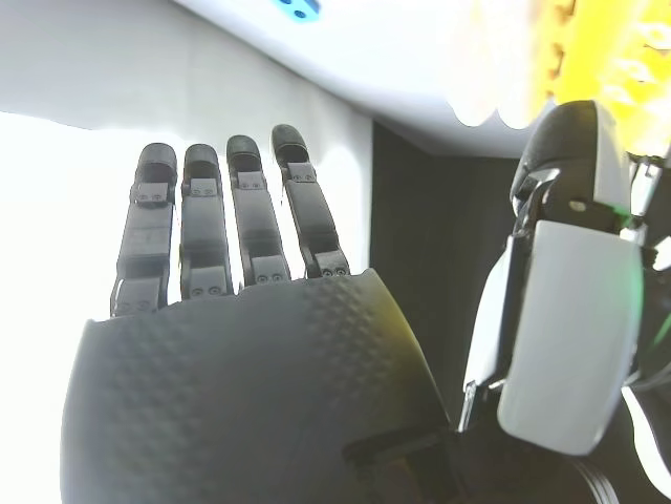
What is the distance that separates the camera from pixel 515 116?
29.7cm

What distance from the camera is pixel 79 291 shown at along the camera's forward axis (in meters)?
0.321

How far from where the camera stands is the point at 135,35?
0.313 m

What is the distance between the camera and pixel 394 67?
1.258 feet

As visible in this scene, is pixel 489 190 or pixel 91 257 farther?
pixel 489 190

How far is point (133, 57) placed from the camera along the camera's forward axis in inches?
12.43

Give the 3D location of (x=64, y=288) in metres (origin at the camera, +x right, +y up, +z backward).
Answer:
(-0.264, -0.017, -0.312)

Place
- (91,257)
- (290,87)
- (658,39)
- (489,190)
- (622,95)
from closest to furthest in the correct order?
(658,39) → (622,95) → (91,257) → (290,87) → (489,190)

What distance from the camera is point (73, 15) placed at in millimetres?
278

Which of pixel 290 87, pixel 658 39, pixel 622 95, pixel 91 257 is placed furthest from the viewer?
pixel 290 87

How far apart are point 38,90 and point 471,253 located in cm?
74.3

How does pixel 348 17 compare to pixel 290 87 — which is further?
pixel 290 87

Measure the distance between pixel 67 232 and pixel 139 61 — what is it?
183mm

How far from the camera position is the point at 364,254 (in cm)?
63.7

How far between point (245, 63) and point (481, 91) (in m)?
0.278

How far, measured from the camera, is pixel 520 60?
203 millimetres

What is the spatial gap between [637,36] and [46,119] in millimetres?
441

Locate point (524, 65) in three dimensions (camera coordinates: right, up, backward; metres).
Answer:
(0.122, 0.133, -0.210)

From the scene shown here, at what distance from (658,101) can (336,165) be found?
40.3cm

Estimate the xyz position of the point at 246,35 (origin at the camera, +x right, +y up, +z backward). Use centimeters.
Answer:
(-10.2, 26.4, -36.5)

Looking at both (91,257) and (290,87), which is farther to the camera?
(290,87)

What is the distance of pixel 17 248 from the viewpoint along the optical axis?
0.282 m

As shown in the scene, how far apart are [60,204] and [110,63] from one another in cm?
14.2
